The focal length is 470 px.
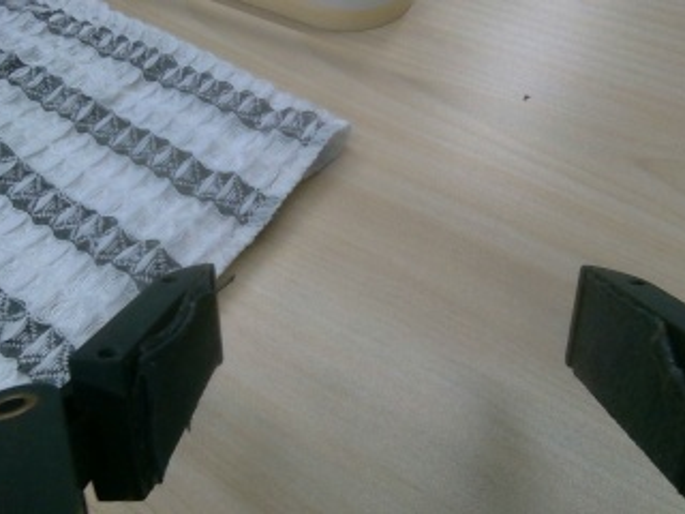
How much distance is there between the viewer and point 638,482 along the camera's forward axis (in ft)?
0.363

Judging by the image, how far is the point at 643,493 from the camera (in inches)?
4.30

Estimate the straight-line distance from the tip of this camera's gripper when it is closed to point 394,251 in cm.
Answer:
3.6

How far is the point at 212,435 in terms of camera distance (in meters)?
0.118

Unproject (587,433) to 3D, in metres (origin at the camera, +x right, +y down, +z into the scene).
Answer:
(0.062, 0.045, 0.117)

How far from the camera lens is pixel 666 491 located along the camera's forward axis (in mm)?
109

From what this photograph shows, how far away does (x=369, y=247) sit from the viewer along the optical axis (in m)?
0.147

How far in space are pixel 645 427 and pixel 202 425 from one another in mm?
97

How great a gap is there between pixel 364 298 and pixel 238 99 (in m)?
0.101

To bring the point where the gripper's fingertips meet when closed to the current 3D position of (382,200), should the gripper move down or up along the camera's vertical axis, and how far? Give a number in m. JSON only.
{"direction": "up", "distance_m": 0.026}

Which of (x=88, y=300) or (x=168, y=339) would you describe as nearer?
(x=168, y=339)

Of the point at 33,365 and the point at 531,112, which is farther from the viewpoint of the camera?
the point at 531,112

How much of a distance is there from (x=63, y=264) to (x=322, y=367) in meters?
0.087

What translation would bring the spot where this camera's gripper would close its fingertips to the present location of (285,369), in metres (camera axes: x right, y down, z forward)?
(-0.026, 0.024, 0.015)

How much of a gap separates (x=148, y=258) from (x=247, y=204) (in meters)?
0.035

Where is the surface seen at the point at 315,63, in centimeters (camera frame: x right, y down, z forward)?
(-1.1, -8.2, 19.8)

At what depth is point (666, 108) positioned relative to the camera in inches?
7.15

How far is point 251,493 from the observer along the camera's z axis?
0.363 feet

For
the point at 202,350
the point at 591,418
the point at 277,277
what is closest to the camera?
the point at 202,350

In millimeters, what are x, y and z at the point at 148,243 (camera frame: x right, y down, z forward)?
(-62, -4, 149)

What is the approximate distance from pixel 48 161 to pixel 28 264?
0.144ft

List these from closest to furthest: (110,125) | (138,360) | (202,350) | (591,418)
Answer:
(138,360) < (202,350) < (591,418) < (110,125)

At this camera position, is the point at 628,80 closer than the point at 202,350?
No

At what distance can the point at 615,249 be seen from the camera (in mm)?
146

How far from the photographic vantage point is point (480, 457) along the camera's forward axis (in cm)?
11.4

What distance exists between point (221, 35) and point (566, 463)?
8.23 inches

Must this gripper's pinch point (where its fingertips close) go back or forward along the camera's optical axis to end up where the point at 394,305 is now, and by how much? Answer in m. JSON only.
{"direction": "forward", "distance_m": 0.024}
